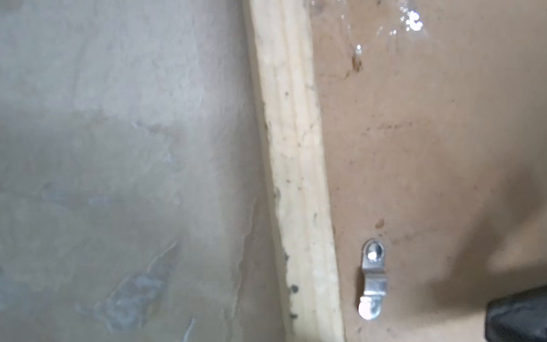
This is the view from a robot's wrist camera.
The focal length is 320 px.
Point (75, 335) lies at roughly 0.098m from the camera.
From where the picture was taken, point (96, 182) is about 0.099m away.
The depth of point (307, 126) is 0.089m.
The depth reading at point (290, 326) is 0.089m.
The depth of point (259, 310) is 0.103m.
